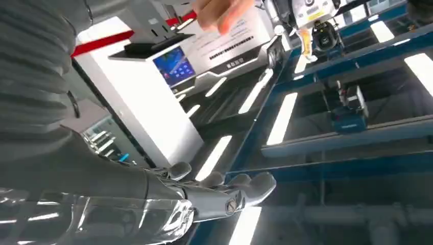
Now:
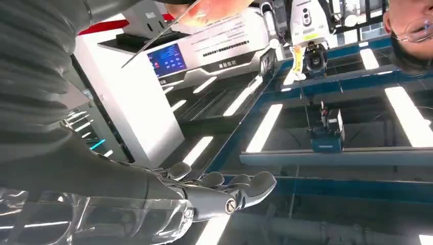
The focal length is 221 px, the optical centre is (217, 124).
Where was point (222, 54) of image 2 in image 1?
[229, 54]
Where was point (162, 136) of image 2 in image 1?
[181, 142]
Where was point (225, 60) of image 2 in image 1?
[232, 59]
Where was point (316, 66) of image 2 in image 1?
[326, 45]
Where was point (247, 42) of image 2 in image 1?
[251, 37]
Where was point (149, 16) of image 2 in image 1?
[152, 22]
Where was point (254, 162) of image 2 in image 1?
[277, 154]
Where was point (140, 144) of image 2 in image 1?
[162, 153]
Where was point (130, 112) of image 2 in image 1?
[148, 123]
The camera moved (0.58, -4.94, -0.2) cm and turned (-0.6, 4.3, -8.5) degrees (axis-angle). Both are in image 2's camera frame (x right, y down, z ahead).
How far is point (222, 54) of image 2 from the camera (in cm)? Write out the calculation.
Same point in image 1: (229, 54)
Lens distortion: small
Corrected for the turn = (229, 54) rotated by (0.6, -4.3, 8.5) degrees = (223, 53)
Parallax in x = 223 - 222 = 1 px, too small to triangulate
Estimated depth ≈ 961.4 cm
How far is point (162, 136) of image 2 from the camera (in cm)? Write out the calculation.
Same point in image 1: (181, 142)
Lens distortion: small
Corrected for the turn = (181, 142) rotated by (0.6, -4.3, 8.5) degrees = (162, 133)
Parallax in y = 133 - 136 = -3 px, too small to triangulate
Estimated depth ≈ 427.5 cm
